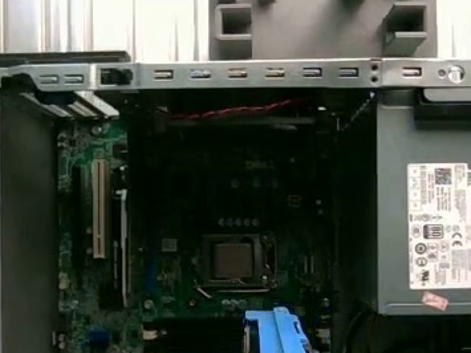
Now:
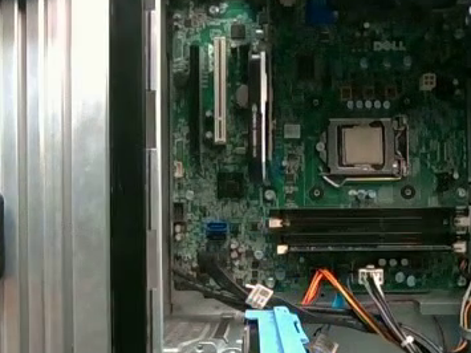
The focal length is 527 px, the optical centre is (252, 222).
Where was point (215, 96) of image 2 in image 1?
[94, 214]
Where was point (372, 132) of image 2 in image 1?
[242, 247]
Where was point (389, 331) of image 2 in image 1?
out of view
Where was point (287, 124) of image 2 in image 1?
[164, 238]
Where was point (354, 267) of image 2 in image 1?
out of view
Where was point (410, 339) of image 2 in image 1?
out of view
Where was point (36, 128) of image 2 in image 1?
out of view
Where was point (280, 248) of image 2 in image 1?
out of view
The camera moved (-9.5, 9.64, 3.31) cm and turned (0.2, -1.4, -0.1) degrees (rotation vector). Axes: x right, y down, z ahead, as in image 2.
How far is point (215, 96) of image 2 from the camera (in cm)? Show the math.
Same point in image 1: (94, 214)
Lens distortion: small
Without the rotation = (94, 214) rotated by (-0.2, 1.4, 0.1) degrees = (108, 216)
Disparity in y = 216 - 96 = 120 px
Pixels from centre = 216 - 222 = -6 px
Depth = (focal length * move down - pixels from centre * move ahead) / disparity = (527 * 9.64 - (-6) * 3.31) / 120 = (5080.28 - (-19.86)) / 120 = 5100.14 / 120 = 42.5 cm
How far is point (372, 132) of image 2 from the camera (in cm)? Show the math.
Same point in image 1: (242, 247)
Lens distortion: small
Without the rotation = (242, 247) rotated by (-0.2, 1.4, 0.1) degrees = (255, 249)
Disparity in x = 255 - 372 = -117 px
Pixels from centre = 255 - 252 = 3 px
Depth = (focal length * move right - pixels from centre * move ahead) / disparity = (527 * (-9.5) - 3 * 3.31) / (-117) = (-5006.5 - 9.93) / (-117) = -5016.43 / (-117) = 42.9 cm
